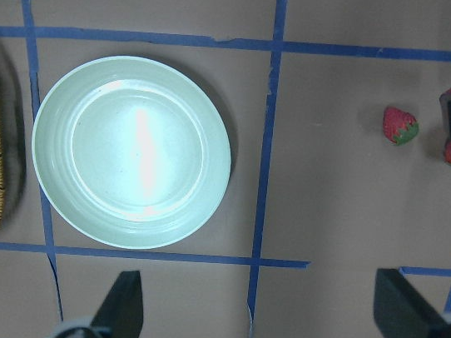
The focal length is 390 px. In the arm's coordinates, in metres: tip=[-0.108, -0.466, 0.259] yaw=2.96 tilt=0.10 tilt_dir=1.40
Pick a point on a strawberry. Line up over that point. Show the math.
Strawberry: pixel (399, 123)
Where the gripper would land: (245, 145)
Offset right in the image ≈ 0.148 m
Offset up in the image ≈ 0.025 m
Image right, in the arm's axes = (cos(yaw), sin(yaw)) = (cos(2.96), sin(2.96)) = (-0.984, 0.181)
Image up, in the arm's axes = (-sin(yaw), cos(yaw)) = (-0.181, -0.984)
Move = offset right × image right + offset up × image up = 0.148 × (-0.984, 0.181) + 0.025 × (-0.181, -0.984) = (-0.150, 0.002) m
Goal = tip + move = (-0.108, -0.466) + (-0.150, 0.002) = (-0.258, -0.464) m
Distance to move = √((-0.150)² + 0.002²) = 0.150 m
Lined up before the move (within 0.02 m)? 0.150 ≥ 0.02, so no
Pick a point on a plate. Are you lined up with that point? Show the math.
Plate: pixel (131, 148)
Where the gripper would land: (245, 145)
Offset right in the image ≈ -0.118 m
Offset up in the image ≈ 0.000 m
Image right, in the arm's axes = (cos(yaw), sin(yaw)) = (cos(2.96), sin(2.96)) = (-0.984, 0.181)
Image up, in the arm's axes = (-sin(yaw), cos(yaw)) = (-0.181, -0.984)
Move = offset right × image right + offset up × image up = -0.118 × (-0.984, 0.181) + 0.000 × (-0.181, -0.984) = (0.116, -0.021) m
Goal = tip + move = (-0.108, -0.466) + (0.116, -0.021) = (0.008, -0.487) m
Distance to move = √(0.116² + (-0.021)²) = 0.118 m
Lined up (within 0.02 m)? 0.118 ≥ 0.02, so no
